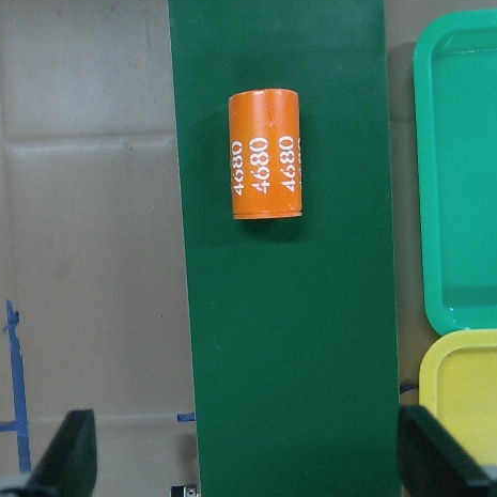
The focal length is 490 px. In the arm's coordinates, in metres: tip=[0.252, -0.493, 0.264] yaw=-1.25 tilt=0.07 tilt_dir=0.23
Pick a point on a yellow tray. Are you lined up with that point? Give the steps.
Yellow tray: pixel (481, 376)
Spot straight below the gripper: (224, 314)
Offset right in the picture: about 0.224 m
Offset up in the picture: about -0.072 m
Picture right, in the arm's axes = (cos(yaw), sin(yaw)) = (cos(-1.25), sin(-1.25)) = (0.315, -0.949)
Picture up, in the arm's axes = (-sin(yaw), cos(yaw)) = (0.949, 0.315)
Move = offset right * picture right + offset up * picture up = 0.224 * (0.315, -0.949) + (-0.072) * (0.949, 0.315) = (0.002, -0.235) m
Goal = tip + move = (0.252, -0.493) + (0.002, -0.235) = (0.254, -0.728) m
Length of the move = sqrt(0.002^2 + (-0.235)^2) = 0.235 m
Lined up (within 0.02 m)? 0.235 >= 0.02, so no
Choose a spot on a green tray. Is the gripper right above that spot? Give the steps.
Green tray: pixel (479, 59)
Spot straight below the gripper: (224, 314)
Offset right in the picture: about 0.217 m
Offset up in the picture: about 0.198 m
Picture right, in the arm's axes = (cos(yaw), sin(yaw)) = (cos(-1.25), sin(-1.25)) = (0.315, -0.949)
Picture up, in the arm's axes = (-sin(yaw), cos(yaw)) = (0.949, 0.315)
Move = offset right * picture right + offset up * picture up = 0.217 * (0.315, -0.949) + 0.198 * (0.949, 0.315) = (0.256, -0.144) m
Goal = tip + move = (0.252, -0.493) + (0.256, -0.144) = (0.508, -0.637) m
Length of the move = sqrt(0.256^2 + (-0.144)^2) = 0.294 m
Lined up (within 0.02 m)? 0.294 >= 0.02, so no
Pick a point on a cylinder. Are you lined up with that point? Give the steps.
Cylinder: pixel (263, 114)
Spot straight below the gripper: (224, 314)
Offset right in the picture: about 0.025 m
Offset up in the picture: about 0.133 m
Picture right, in the arm's axes = (cos(yaw), sin(yaw)) = (cos(-1.25), sin(-1.25)) = (0.315, -0.949)
Picture up, in the arm's axes = (-sin(yaw), cos(yaw)) = (0.949, 0.315)
Move = offset right * picture right + offset up * picture up = 0.025 * (0.315, -0.949) + 0.133 * (0.949, 0.315) = (0.134, 0.018) m
Goal = tip + move = (0.252, -0.493) + (0.134, 0.018) = (0.386, -0.475) m
Length of the move = sqrt(0.134^2 + 0.018^2) = 0.135 m
Lined up (within 0.02 m)? 0.135 >= 0.02, so no
